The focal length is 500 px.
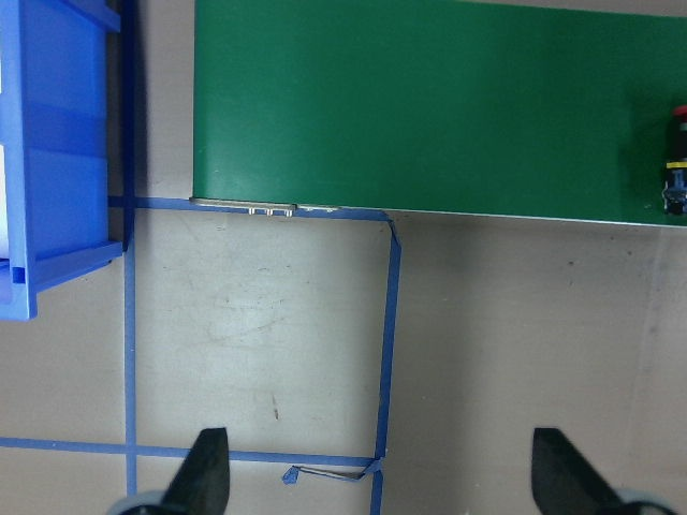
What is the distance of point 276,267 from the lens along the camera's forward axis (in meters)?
0.454

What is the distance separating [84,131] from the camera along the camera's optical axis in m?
0.393

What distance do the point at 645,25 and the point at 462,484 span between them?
42.5cm

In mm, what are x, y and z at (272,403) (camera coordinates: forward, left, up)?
(475, 71, -138)

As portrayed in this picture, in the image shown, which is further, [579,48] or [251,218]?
[251,218]

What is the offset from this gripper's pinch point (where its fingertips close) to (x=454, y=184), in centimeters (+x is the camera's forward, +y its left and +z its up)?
(21.4, -6.9, 11.4)

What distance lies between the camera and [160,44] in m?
0.422

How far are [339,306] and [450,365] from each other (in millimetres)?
119

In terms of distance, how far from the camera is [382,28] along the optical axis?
358 millimetres

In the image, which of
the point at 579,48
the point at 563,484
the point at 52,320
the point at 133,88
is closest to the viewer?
the point at 563,484

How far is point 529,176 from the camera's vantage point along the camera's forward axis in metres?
0.374

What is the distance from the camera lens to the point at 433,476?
0.487 meters

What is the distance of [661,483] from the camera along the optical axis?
48.9 centimetres

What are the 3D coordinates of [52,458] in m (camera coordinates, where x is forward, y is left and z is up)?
(0.483, 0.287, -0.194)

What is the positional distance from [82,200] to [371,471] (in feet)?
1.173

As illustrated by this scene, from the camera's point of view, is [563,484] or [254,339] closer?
[563,484]

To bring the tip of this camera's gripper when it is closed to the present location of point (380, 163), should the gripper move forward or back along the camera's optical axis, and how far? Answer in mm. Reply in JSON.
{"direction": "forward", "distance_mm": 212}

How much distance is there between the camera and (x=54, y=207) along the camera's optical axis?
0.353 meters

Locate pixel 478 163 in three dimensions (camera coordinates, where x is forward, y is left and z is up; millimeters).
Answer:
(372, -99, 72)

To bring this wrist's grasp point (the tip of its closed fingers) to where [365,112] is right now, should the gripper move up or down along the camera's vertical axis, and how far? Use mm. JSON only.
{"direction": "up", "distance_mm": 166}

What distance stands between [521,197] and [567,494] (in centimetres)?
28.5

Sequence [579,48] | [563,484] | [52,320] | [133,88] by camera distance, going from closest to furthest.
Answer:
[563,484] → [579,48] → [133,88] → [52,320]

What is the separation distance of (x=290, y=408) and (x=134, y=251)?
20.5cm

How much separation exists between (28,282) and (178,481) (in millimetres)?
257

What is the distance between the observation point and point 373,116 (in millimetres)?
367

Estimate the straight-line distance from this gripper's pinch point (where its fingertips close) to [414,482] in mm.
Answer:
369

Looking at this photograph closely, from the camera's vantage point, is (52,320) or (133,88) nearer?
(133,88)
